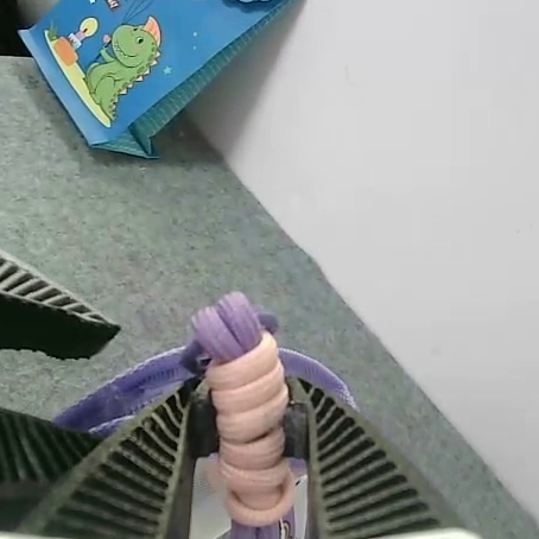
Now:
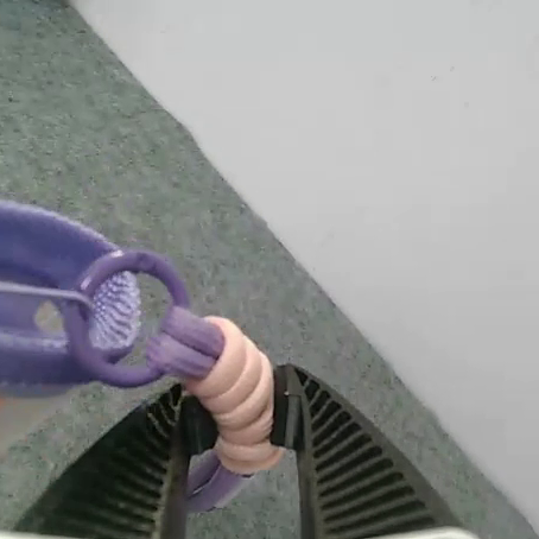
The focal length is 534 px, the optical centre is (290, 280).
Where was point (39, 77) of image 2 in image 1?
[211, 229]
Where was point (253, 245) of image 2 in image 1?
[368, 356]
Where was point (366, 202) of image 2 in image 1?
[464, 324]
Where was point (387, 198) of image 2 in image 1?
[483, 322]
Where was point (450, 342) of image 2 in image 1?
out of view
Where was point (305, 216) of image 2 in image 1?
[412, 333]
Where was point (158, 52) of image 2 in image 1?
[295, 205]
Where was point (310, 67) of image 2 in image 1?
[416, 218]
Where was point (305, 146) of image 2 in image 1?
[412, 278]
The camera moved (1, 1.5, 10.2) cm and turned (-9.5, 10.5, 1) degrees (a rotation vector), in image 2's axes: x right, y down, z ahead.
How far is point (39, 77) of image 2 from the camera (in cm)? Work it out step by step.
In image 1: (211, 229)
Lens distortion: small
With the camera's turn undone = (211, 229) rotated by (9.5, -10.5, -1) degrees = (101, 135)
Shift in x = 101 - 39 = 62 px
Pixels from centre = 101 - 290 = -189 px
Depth = (focal length * move right - pixels from centre * move ahead) / shift = (534 * 1 - (-189) * 10.2) / 62 = (534 - (-1927.8)) / 62 = 2461.8 / 62 = 39.7 cm
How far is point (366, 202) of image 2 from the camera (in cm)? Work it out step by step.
In image 1: (464, 324)
Lens distortion: small
With the camera's turn undone = (464, 324) rotated by (9.5, -10.5, -1) degrees = (361, 233)
Shift in y = 233 - 202 = 31 px
Pixels from centre = 233 - 280 = -47 px
Depth = (focal length * move down - pixels from centre * move ahead) / shift = (534 * 1.5 - (-47) * 10.2) / 31 = (801 - (-479.4)) / 31 = 1280.4 / 31 = 41.3 cm
